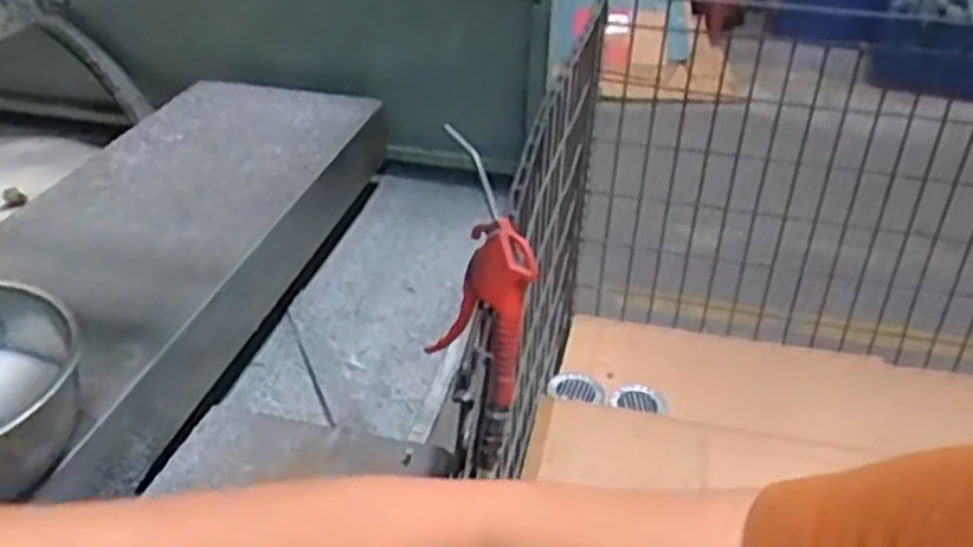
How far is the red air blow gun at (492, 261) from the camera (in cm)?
65.1
